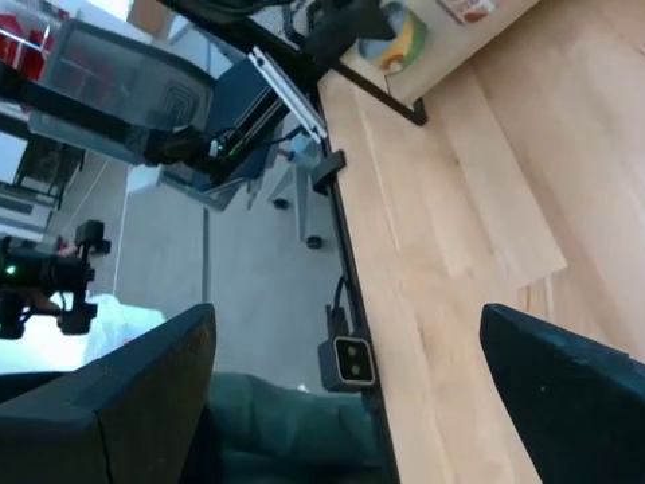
For this image, determine the depth of the point at column 90, row 168. Measure in meters.
About 5.201 m
Distance from camera: which is greater, the point at column 465, row 352 or the point at column 309, row 276?
The point at column 309, row 276
Estimate the extra distance from the camera to the point at column 347, row 237 compared with the point at column 516, row 153. Measure in meters.
About 0.135 m
